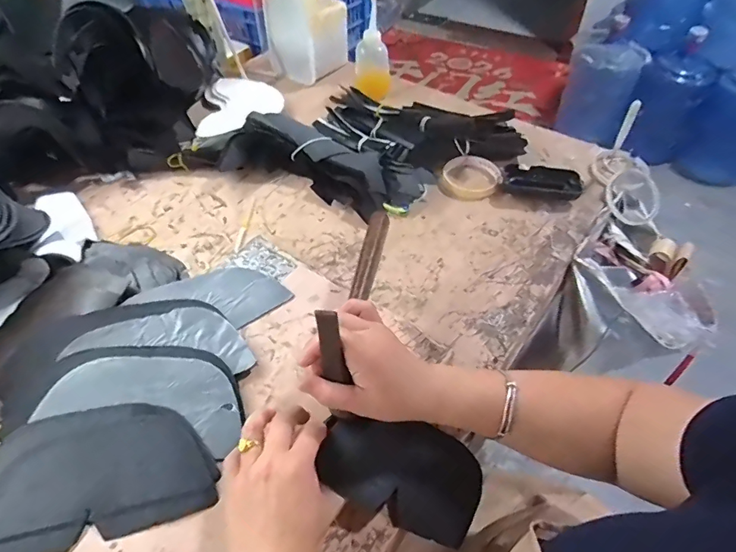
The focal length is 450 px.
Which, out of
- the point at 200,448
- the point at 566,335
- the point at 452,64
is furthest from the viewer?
the point at 452,64

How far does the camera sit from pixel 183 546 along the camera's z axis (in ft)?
1.184

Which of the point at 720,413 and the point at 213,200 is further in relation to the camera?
the point at 213,200

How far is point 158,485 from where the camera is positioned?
0.387 meters

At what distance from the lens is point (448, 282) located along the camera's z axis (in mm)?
562

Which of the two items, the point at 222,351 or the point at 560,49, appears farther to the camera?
the point at 560,49

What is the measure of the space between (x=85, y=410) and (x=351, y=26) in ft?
3.366

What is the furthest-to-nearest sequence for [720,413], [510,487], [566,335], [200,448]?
[566,335]
[510,487]
[200,448]
[720,413]

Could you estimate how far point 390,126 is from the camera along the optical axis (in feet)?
2.312

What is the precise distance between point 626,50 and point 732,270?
0.834m

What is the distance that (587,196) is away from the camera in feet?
2.101

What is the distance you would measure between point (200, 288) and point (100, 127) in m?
0.358

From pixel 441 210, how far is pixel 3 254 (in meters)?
0.558

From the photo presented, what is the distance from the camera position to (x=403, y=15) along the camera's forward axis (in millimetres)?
2545

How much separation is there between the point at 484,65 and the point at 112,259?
2.197m

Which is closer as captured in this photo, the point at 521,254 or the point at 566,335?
the point at 521,254

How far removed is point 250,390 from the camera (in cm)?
44.7

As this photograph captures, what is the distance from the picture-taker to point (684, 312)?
603mm

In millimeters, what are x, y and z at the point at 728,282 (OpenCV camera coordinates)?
(1145, 22, 1427)

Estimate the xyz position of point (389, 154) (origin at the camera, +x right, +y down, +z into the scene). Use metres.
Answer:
(0.032, -0.180, 0.668)

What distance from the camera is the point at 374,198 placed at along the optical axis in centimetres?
64.0

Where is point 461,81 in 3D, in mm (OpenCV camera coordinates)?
(466, -976, 2252)

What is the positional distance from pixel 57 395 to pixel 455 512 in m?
0.387
